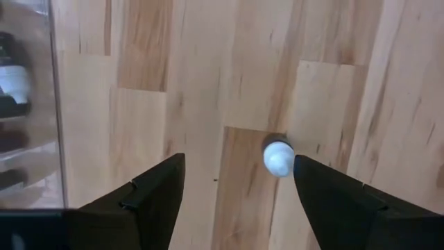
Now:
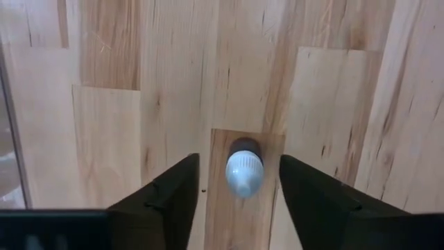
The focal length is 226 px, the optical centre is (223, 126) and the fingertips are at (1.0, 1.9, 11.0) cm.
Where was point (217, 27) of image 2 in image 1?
[233, 41]
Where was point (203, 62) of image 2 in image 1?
[220, 70]
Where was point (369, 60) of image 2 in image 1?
[357, 73]
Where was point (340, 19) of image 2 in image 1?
[334, 38]
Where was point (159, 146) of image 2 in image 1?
[180, 140]
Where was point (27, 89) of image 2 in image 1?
[73, 89]
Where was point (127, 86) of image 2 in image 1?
[156, 88]
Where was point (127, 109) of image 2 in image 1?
[154, 108]
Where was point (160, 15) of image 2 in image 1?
[187, 31]
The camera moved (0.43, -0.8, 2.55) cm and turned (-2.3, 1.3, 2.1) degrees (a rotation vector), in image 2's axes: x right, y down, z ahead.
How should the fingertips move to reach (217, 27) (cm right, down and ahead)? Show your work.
In image 1: (233, 41)
Lens distortion: small
Without the rotation = (233, 41) rotated by (2.3, -1.3, -2.1) degrees = (225, 30)
Shift in x = 225 - 217 = 8 px, too small to triangulate
Estimated depth ~ 12.1 cm
Right of the camera = (x - centre x) * depth / focal length = (217 - 223) * 12.1 / 226 = -0.3 cm
Down from the camera = (y - centre y) * depth / focal length = (27 - 126) * 12.1 / 226 = -5.3 cm
Offset = (right, down, depth) - fingertips = (-0.3, -5.3, 12.1) - (1.0, 1.9, 11.0) = (-1.3, -7.2, 1.1) cm
Between the fingers? no
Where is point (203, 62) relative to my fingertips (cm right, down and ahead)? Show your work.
In image 1: (220, 70)
Lens distortion: small
Without the rotation = (220, 70) rotated by (2.3, -1.3, -2.1) degrees = (213, 60)
Shift in x = 213 - 203 = 10 px
Pixels from centre = 213 - 223 = -10 px
Depth = (focal length * move right - pixels from centre * move ahead) / shift = (226 * 0.43 - (-10) * 2.55) / 10 = (97.18 - (-25.5)) / 10 = 122.68 / 10 = 12.3 cm
Right of the camera = (x - centre x) * depth / focal length = (203 - 223) * 12.3 / 226 = -1.1 cm
Down from the camera = (y - centre y) * depth / focal length = (62 - 126) * 12.3 / 226 = -3.5 cm
Offset = (right, down, depth) - fingertips = (-1.1, -3.5, 12.3) - (1.0, 1.9, 11.0) = (-2.1, -5.4, 1.3) cm
Between the fingers? no
